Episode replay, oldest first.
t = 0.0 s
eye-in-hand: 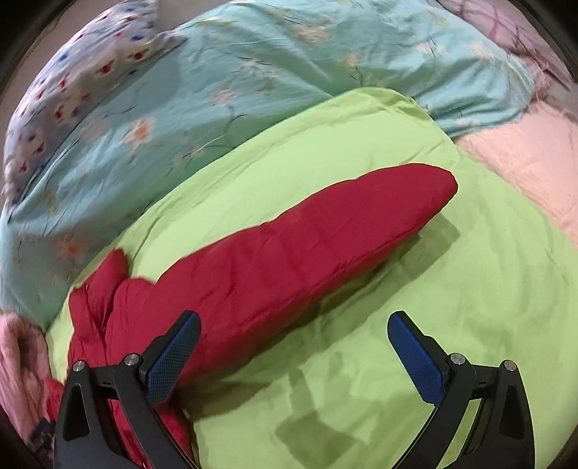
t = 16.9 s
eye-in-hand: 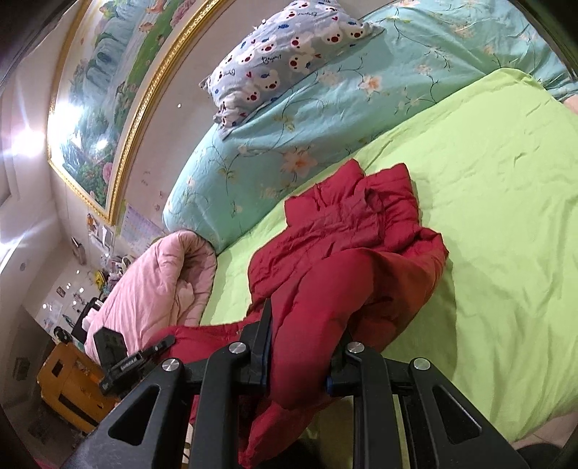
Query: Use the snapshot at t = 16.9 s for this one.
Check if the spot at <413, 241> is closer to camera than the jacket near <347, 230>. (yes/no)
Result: Yes
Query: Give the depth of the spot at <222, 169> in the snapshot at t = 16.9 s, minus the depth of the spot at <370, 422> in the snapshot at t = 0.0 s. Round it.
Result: 55cm
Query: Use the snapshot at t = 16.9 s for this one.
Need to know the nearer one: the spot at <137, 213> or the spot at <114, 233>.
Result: The spot at <137, 213>
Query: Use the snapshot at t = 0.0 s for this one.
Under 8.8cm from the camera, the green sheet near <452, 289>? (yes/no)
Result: No
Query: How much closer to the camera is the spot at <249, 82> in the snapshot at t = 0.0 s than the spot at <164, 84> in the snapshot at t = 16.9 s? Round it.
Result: 34cm
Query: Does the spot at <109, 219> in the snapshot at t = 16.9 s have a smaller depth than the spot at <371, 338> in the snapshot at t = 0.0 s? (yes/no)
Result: No
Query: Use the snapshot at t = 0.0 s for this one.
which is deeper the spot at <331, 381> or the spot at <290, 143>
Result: The spot at <290, 143>
